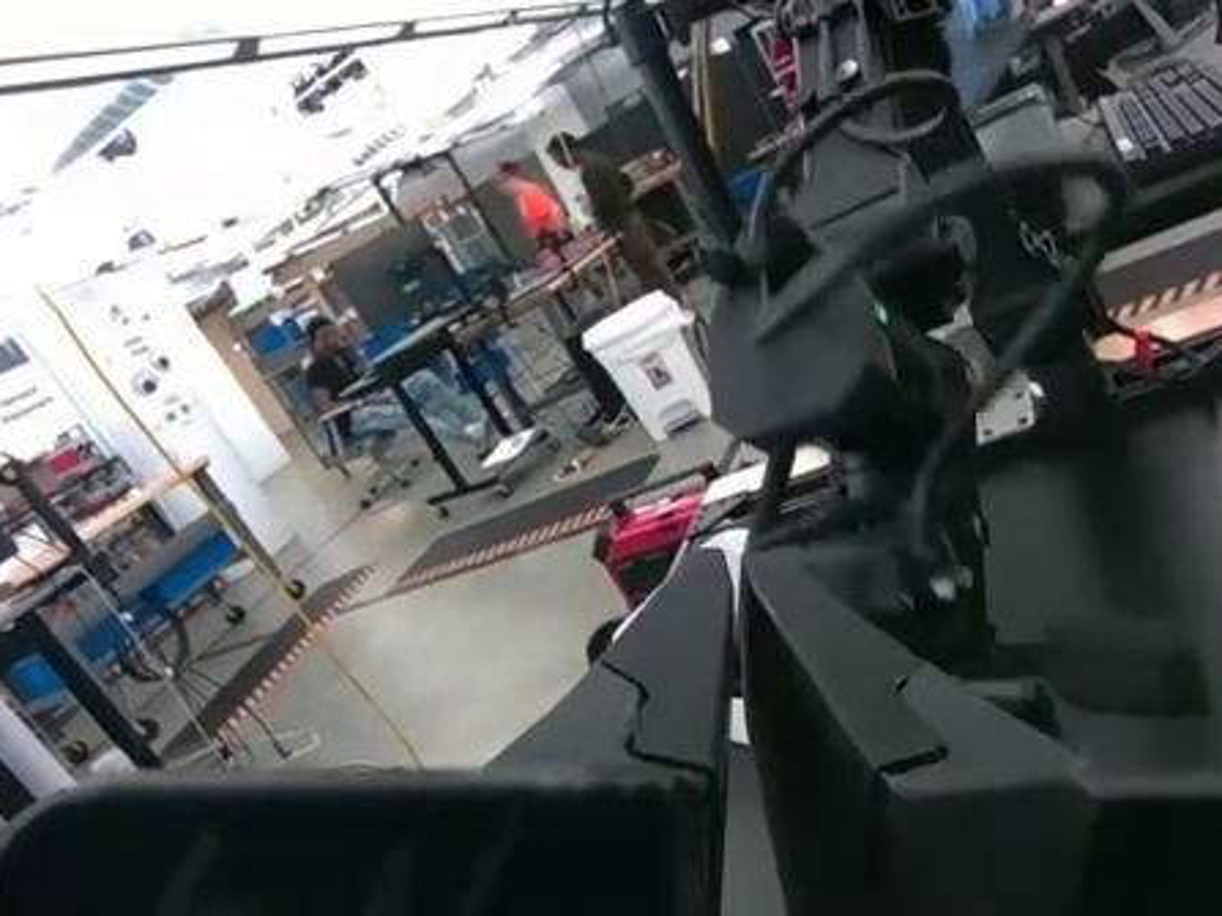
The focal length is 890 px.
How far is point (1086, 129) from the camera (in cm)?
119.7
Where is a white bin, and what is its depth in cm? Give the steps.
Position in the image: (635, 340)
Opposite edges: (623, 307), (691, 423)
Apparent size = sqrt((691 - 623)^2 + (423 - 307)^2) = 134 px
True size: about 59.7 cm
Distance = focal length * true size / apparent size = 890 * 59.7 / 134 = 396.5 cm
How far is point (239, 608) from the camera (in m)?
4.71
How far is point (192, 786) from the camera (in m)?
0.04
